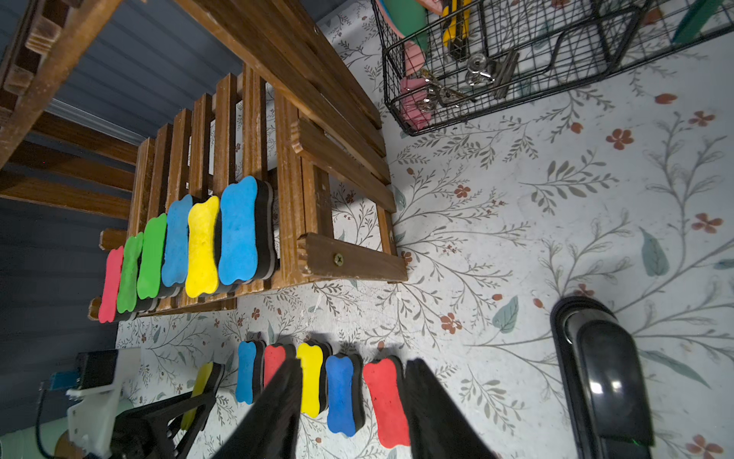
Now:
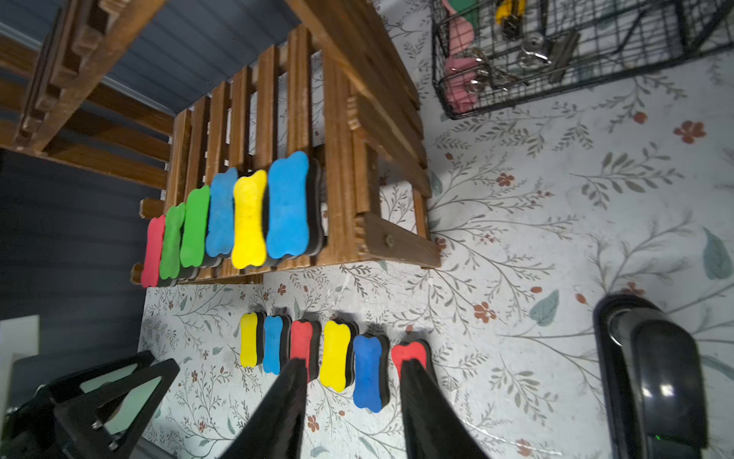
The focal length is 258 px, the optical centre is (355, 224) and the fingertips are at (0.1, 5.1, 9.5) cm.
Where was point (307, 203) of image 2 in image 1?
[256, 227]
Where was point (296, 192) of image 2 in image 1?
[246, 217]
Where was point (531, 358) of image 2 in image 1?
[497, 366]
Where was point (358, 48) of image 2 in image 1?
[302, 75]
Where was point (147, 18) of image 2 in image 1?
[77, 56]
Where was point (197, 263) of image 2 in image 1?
[154, 294]
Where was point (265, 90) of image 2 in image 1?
[223, 117]
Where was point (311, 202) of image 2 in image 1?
[262, 225]
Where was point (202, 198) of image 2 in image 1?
[159, 227]
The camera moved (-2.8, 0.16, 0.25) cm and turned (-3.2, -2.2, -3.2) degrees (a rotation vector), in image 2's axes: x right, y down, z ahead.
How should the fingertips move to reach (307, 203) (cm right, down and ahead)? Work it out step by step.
Same point in image 1: (256, 227)
Lens distortion: small
With the camera's turn undone = (256, 227) rotated by (3.2, 2.2, 3.2) degrees = (267, 207)
Parallax in x = 267 − 307 = -40 px
Pixels from centre = 267 − 355 = -88 px
Depth = (focal length × move right − pixels from centre × move ahead) ÷ parallax = (258 × (-2.8) − (-88) × 0.25) ÷ (-40) = (-722.4 − (-22)) ÷ (-40) = -700.4 ÷ (-40) = 17.5 cm
Right of the camera = (x − centre x) × depth ÷ focal length = (307 − 355) × 17.5 ÷ 258 = -3.3 cm
Down from the camera = (y − centre y) × depth ÷ focal length = (203 − 224) × 17.5 ÷ 258 = -1.4 cm
Offset = (right, down, depth) − fingertips = (-3.3, -1.4, 17.5) − (0.1, 5.1, 9.5) = (-3.4, -6.5, 8.0) cm
Between the fingers? no
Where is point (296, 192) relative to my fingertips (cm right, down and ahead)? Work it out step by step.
Same point in image 1: (246, 217)
Lens distortion: small
With the camera's turn undone = (246, 217) rotated by (3.2, 2.2, 3.2) degrees = (258, 197)
Parallax in x = 258 − 296 = -38 px
Pixels from centre = 258 − 355 = -97 px
Depth = (focal length × move right − pixels from centre × move ahead) ÷ parallax = (258 × (-2.8) − (-97) × 0.25) ÷ (-38) = (-722.4 − (-24.25)) ÷ (-38) = -698.15 ÷ (-38) = 18.4 cm
Right of the camera ≈ -4.2 cm
Down from the camera ≈ -2.1 cm
Offset = (right, down, depth) − fingertips = (-4.2, -2.1, 18.4) − (0.1, 5.1, 9.5) = (-4.3, -7.2, 8.9) cm
Between the fingers? no
